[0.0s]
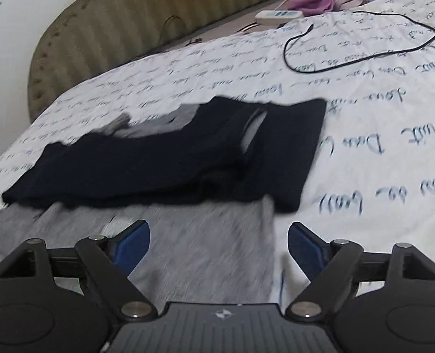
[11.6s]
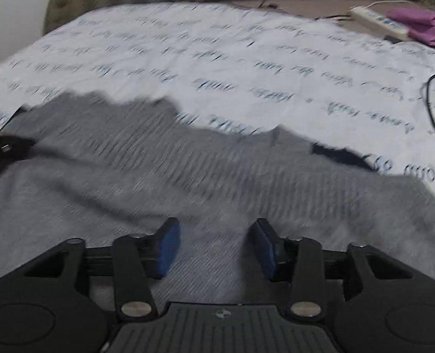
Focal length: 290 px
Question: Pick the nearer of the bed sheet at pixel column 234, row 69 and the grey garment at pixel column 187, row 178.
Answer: grey garment

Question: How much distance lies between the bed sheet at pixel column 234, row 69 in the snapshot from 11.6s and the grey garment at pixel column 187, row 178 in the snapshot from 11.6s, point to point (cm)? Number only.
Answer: 20.2

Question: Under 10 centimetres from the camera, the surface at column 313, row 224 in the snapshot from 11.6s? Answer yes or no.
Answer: no

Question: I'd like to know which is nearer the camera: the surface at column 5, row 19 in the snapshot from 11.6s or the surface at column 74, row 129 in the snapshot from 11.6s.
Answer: surface at column 74, row 129 in the snapshot from 11.6s

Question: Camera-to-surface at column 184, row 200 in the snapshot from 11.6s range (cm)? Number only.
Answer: 15.1

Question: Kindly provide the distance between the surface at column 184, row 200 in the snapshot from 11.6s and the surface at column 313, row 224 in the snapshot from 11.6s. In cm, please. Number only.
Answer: 6.7

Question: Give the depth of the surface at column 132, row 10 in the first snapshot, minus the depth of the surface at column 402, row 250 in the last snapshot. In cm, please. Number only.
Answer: 83.7

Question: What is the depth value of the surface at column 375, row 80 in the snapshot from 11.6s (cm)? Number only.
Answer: 29.6

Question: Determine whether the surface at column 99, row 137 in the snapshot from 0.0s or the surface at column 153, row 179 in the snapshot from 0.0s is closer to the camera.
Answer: surface at column 153, row 179 in the snapshot from 0.0s

